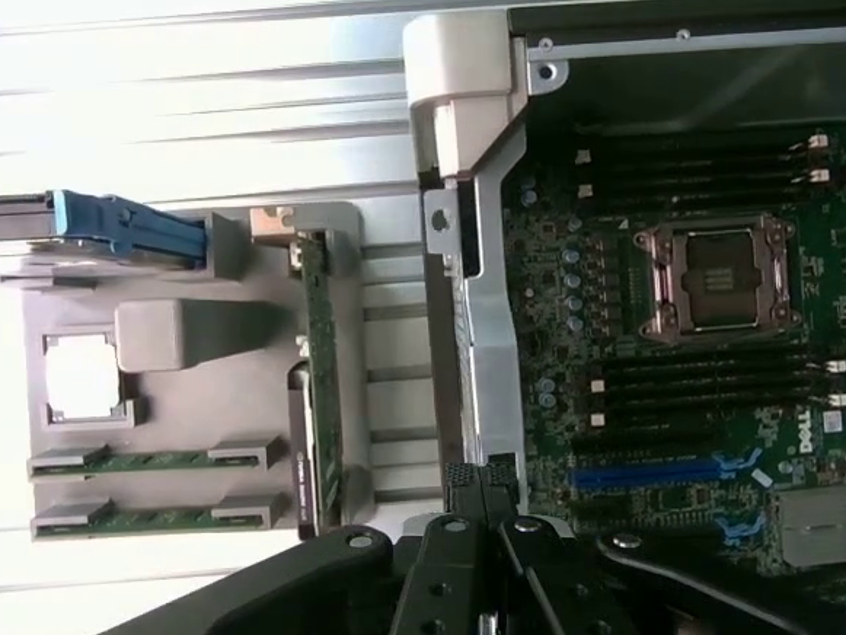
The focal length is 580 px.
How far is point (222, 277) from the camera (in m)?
0.334
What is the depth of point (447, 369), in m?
0.355
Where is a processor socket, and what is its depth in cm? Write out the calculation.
Pixel: (718, 270)
Edge pixels: (652, 283), (786, 274)
Size in pixels = √((786 - 652)² + (283 - 274)²) = 134 px
Actual size ≈ 8.5 cm
Distance = focal length × actual size / size in pixels = 580 × 8.5 / 134 = 36.8 cm
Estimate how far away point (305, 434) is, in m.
0.290
